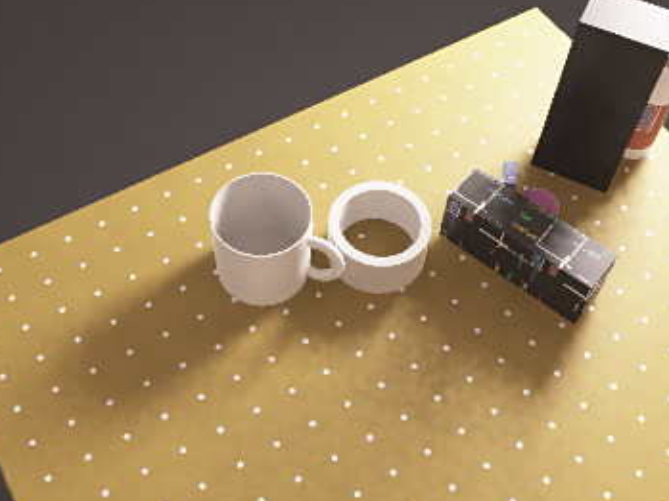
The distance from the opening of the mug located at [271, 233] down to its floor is 8.4 cm.
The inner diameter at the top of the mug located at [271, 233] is 8.7 cm.
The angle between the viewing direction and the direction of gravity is 33°.
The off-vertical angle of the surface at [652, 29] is 90°.
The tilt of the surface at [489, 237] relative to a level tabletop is 89°.
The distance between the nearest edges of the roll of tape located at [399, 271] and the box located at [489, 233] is 1.8 cm.
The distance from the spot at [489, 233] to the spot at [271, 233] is 20.8 cm.
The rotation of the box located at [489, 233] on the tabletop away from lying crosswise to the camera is 39°.
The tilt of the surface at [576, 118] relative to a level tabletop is 90°.
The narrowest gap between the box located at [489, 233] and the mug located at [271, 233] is 11.6 cm.
